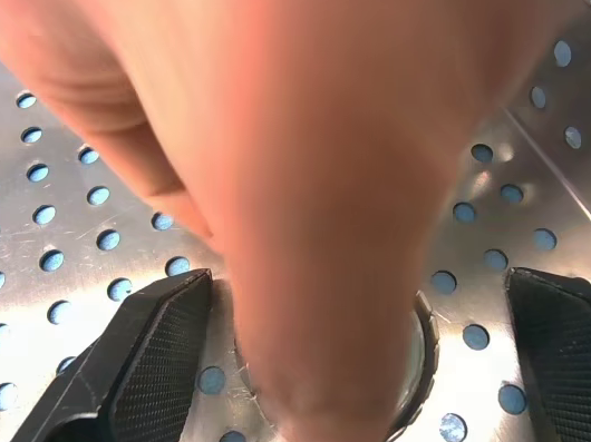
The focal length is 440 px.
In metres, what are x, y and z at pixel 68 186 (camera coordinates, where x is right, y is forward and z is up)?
(-0.064, 0.127, 0.010)

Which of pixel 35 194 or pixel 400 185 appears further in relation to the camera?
pixel 35 194

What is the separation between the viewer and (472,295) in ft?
0.33

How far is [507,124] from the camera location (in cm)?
12.2

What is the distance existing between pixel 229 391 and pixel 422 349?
0.144 feet

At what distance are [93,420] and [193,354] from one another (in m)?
0.03

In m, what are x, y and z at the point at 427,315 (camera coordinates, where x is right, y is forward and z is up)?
(0.030, 0.099, -0.022)

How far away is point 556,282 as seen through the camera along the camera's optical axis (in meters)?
0.08

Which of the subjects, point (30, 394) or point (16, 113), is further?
point (16, 113)

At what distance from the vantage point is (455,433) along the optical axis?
3.49 inches

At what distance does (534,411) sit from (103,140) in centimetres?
10.4

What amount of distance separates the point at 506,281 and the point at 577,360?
30mm

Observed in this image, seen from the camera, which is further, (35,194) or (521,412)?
(35,194)

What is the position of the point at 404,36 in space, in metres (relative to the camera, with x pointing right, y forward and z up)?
(0.013, 0.053, 0.023)

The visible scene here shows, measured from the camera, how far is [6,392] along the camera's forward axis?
3.99 inches

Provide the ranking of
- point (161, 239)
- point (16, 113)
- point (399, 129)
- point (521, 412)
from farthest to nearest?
point (16, 113) > point (161, 239) > point (521, 412) > point (399, 129)

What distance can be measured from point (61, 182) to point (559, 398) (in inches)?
5.22

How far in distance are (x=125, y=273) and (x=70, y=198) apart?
3.0cm

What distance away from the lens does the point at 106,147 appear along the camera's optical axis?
0.09 meters

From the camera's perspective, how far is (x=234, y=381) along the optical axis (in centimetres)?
9.8

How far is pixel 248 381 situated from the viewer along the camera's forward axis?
0.10 metres

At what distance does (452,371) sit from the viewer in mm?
94

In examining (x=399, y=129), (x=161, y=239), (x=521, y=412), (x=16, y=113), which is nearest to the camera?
(x=399, y=129)
